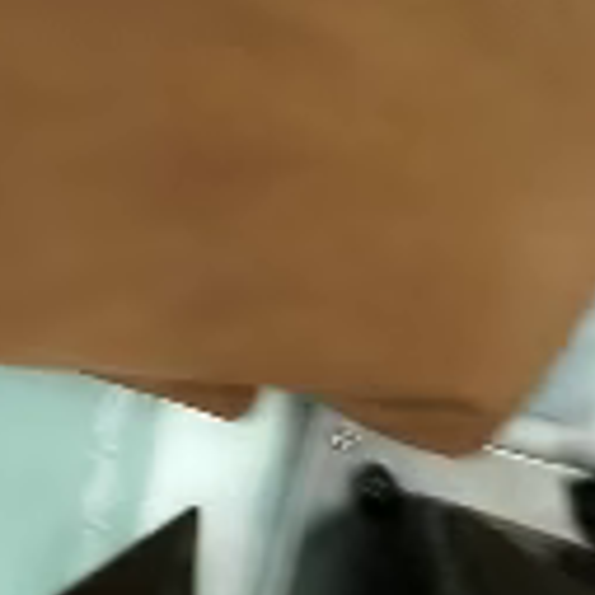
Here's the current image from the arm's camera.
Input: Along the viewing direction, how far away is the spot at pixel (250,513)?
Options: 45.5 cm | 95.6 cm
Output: 45.5 cm
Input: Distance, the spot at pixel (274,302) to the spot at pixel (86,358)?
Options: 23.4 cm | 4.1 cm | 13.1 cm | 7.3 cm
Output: 7.3 cm
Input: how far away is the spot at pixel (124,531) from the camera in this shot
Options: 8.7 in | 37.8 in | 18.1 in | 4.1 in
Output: 18.1 in
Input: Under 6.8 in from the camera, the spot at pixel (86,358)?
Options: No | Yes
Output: No
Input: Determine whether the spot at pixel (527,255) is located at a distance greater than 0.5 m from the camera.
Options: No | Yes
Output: No
